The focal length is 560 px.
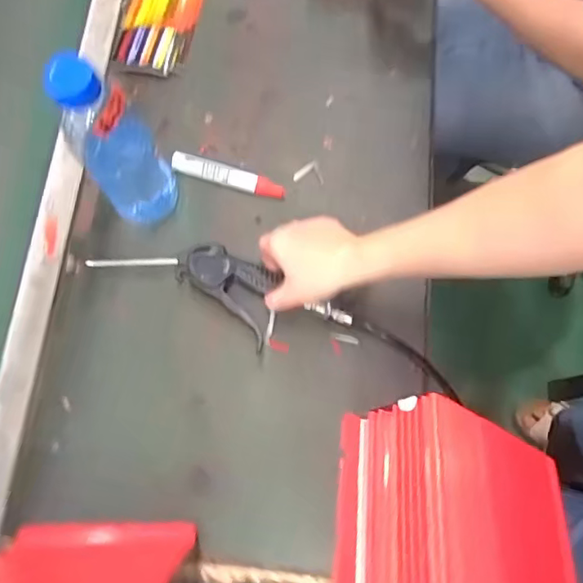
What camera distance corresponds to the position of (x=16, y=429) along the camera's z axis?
21.70 inches

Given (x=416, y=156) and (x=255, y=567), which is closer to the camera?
(x=255, y=567)

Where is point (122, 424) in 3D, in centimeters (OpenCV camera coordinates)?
(-16.8, 13.2, 55.9)

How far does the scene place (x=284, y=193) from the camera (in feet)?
2.02

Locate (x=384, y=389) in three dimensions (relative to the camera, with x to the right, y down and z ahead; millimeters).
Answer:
(91, 96, 554)

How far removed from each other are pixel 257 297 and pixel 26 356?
24.8 cm

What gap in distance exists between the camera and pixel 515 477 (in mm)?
361

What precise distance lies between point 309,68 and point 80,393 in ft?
1.45

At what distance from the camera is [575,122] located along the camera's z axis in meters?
0.81

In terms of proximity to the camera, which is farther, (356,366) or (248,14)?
(248,14)

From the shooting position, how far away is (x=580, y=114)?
0.81 meters

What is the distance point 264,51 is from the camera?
2.186 ft

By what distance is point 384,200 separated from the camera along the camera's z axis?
0.61 meters

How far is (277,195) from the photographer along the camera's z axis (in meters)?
0.62

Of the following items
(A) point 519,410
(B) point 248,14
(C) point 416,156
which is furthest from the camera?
(A) point 519,410

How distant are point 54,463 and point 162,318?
0.17m

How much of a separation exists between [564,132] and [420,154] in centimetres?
35.1

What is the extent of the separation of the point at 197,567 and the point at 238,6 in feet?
2.04

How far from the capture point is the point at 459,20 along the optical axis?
84.2 cm

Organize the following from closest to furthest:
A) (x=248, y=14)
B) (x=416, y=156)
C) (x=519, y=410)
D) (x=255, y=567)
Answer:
(x=255, y=567) → (x=416, y=156) → (x=248, y=14) → (x=519, y=410)

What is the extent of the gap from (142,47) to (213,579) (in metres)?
0.58

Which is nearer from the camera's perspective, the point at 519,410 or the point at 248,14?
the point at 248,14

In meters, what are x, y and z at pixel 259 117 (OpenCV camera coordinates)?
(-0.037, -0.201, 0.649)
